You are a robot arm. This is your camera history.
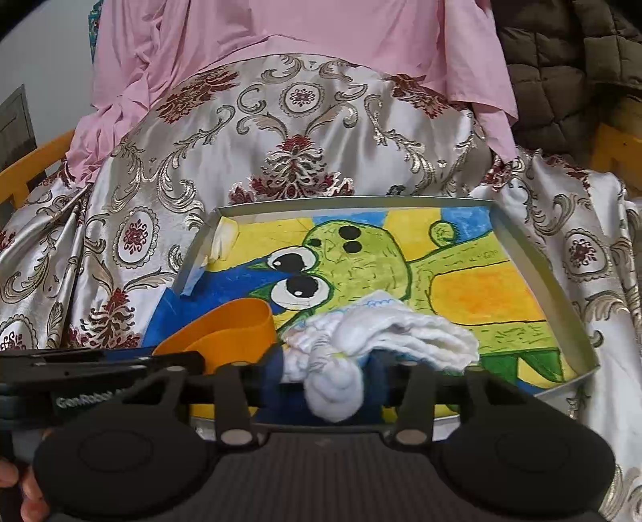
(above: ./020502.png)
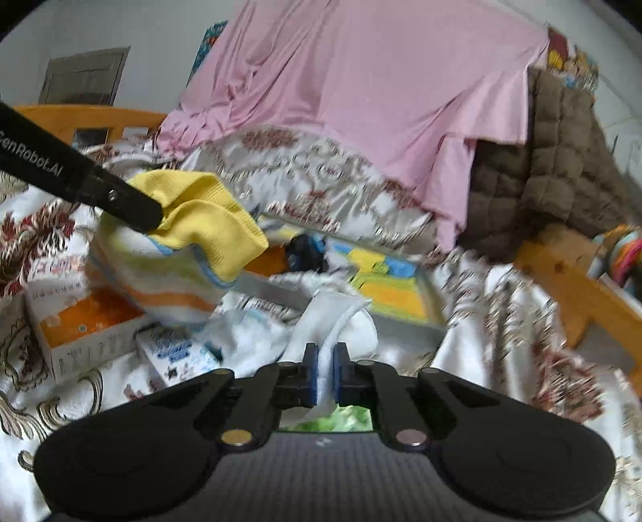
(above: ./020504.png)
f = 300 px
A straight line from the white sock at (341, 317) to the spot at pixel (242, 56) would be one hundred twenty-four centimetres long.
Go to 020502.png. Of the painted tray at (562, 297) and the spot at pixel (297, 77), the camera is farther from the spot at pixel (297, 77).
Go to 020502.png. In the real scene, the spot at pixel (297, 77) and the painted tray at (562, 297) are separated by forty-six centimetres, point to point.
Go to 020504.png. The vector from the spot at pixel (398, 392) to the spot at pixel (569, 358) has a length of thirty-seven centimetres.
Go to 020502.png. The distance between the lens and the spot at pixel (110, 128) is forty-eight centimetres.
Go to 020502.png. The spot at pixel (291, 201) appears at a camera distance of thirty-four centimetres.
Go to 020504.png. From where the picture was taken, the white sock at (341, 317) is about fifteen centimetres away.
